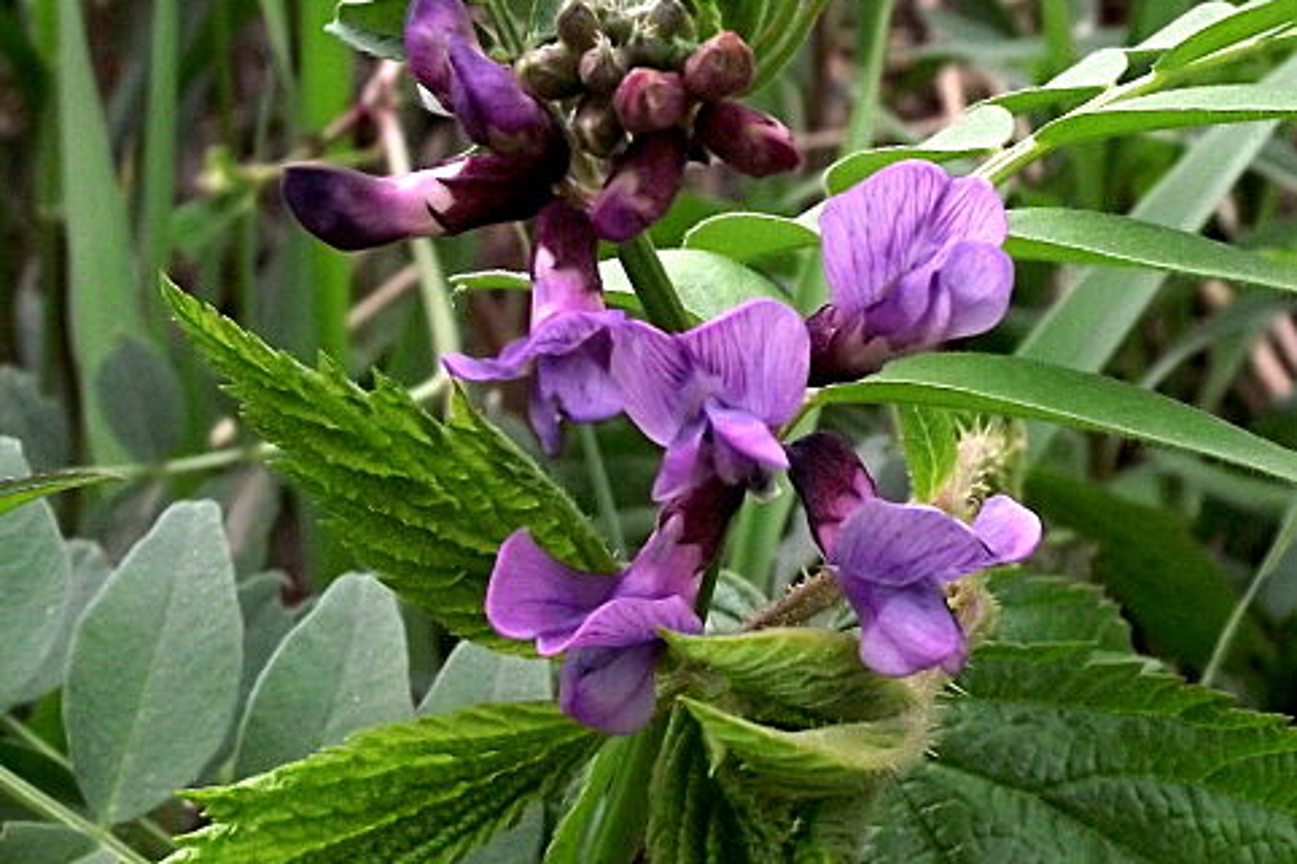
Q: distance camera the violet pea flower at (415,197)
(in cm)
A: 16.6
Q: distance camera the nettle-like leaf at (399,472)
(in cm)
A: 16.7
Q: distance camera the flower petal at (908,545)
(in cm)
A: 15.6
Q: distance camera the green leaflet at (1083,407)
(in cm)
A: 16.6
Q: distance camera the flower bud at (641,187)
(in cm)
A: 16.3
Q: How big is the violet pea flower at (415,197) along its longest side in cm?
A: 1.2
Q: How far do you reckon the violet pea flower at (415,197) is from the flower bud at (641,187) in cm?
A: 1.1
